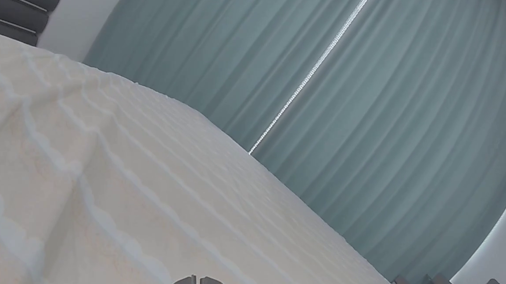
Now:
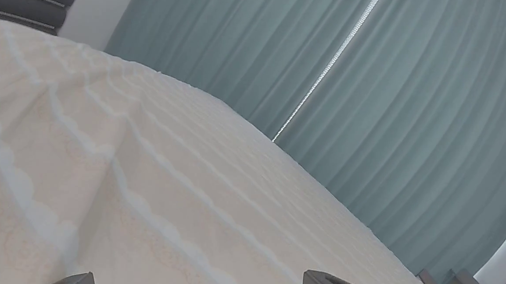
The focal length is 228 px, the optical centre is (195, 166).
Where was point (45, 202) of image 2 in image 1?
[15, 219]
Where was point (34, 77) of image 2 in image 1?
[8, 91]
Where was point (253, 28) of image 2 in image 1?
[233, 40]
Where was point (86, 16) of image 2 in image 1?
[69, 22]
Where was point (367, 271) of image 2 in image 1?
[337, 280]
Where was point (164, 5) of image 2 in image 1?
[146, 14]
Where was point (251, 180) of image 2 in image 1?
[221, 193]
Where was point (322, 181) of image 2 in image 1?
[298, 190]
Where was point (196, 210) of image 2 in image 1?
[161, 225]
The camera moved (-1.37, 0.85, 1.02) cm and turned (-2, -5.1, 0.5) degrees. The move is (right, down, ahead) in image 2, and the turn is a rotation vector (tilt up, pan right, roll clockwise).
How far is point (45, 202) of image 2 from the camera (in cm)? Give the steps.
Match in image 1: (15, 219)
Lens distortion: too large to triangulate
Depth by eye ~ 11.2 cm
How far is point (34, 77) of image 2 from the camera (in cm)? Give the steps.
Match in image 1: (8, 91)
Lens distortion: too large to triangulate
Depth by eye ~ 20.8 cm
